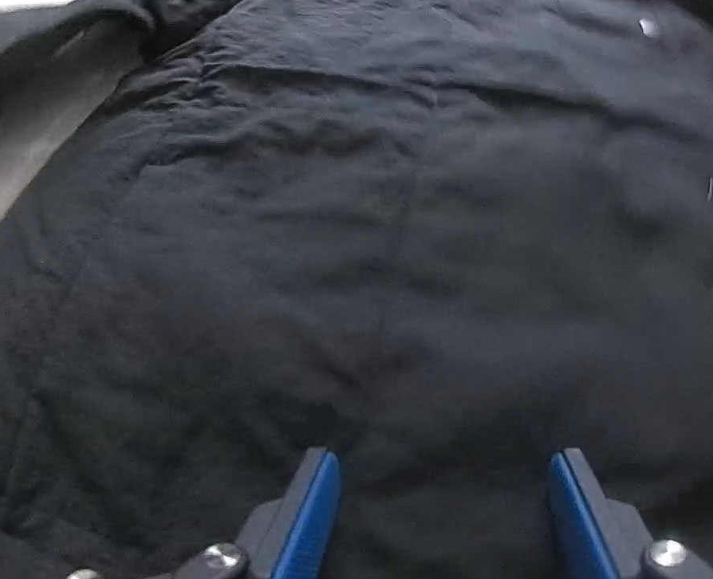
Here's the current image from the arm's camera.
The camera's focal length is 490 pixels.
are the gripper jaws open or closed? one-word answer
Open
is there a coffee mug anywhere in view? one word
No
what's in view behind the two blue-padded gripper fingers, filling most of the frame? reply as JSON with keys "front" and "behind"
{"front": "gripper fingers", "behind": "black fabric"}
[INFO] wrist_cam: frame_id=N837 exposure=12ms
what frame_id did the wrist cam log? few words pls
frame_id N837
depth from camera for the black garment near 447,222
16.0 centimetres.
